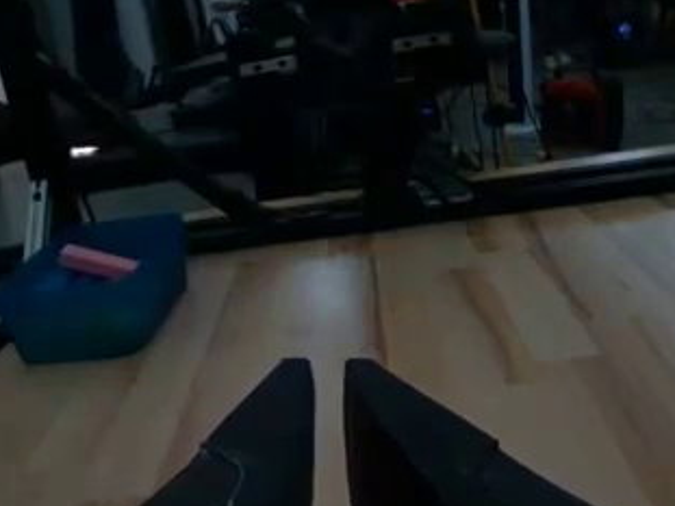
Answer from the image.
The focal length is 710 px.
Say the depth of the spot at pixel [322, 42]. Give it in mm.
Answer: 571
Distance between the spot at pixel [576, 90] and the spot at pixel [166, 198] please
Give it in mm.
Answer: 3710
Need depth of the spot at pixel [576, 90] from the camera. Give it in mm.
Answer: 4269
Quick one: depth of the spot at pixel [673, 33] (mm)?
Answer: 5052
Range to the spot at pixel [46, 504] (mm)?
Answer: 384
